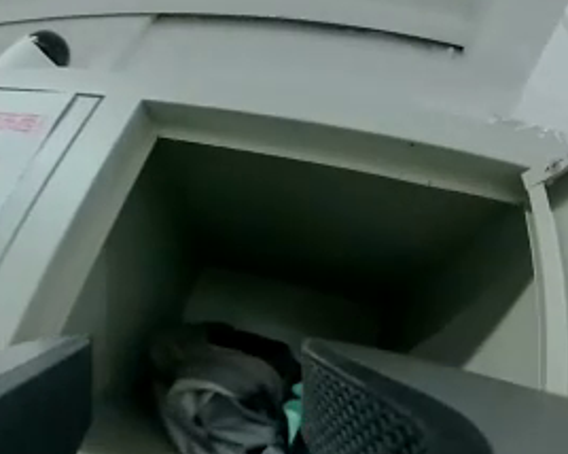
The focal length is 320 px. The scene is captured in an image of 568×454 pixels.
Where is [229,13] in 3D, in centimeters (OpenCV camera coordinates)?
(-15.8, -73.1, 94.6)

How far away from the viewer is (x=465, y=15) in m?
0.865

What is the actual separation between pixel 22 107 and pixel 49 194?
9.4 cm

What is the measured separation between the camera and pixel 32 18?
0.953 m

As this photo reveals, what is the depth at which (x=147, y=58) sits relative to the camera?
0.875 m

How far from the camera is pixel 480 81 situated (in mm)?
885

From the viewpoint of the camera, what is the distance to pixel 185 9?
3.071 feet

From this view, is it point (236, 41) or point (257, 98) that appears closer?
point (257, 98)

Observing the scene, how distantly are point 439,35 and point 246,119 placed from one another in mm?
1065

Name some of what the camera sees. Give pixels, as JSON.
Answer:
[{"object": "folded umbrella", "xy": [227, 427]}]

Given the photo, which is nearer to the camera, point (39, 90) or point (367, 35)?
point (39, 90)

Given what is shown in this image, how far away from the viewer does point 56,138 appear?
16.1 centimetres

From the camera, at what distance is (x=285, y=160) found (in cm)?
20.1

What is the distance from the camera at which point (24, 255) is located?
128 millimetres

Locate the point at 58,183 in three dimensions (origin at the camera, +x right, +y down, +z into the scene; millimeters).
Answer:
(-124, -22, 148)

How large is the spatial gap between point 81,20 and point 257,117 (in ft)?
4.497

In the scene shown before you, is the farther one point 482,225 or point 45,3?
point 45,3

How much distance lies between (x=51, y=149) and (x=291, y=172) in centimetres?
15.6
